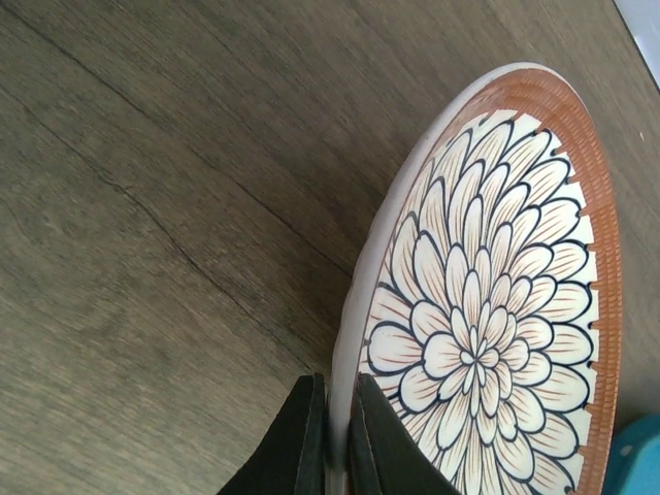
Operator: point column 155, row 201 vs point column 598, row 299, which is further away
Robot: Of point column 155, row 201 and point column 598, row 299, the camera is farther from point column 598, row 299.
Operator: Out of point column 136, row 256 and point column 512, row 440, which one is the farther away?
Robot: Measured from the camera, the farther of point column 136, row 256 and point column 512, row 440 is point column 512, row 440.
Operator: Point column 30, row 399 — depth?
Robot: In this image, the depth of point column 30, row 399 is roughly 4.7 inches.
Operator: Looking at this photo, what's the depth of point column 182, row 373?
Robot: Point column 182, row 373 sits 5.4 inches from the camera.
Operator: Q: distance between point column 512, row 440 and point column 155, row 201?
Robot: Point column 155, row 201 lies at a distance from point column 512, row 440 of about 7.3 inches.
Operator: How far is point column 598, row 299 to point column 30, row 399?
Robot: Point column 598, row 299 and point column 30, row 399 sit about 9.8 inches from each other.
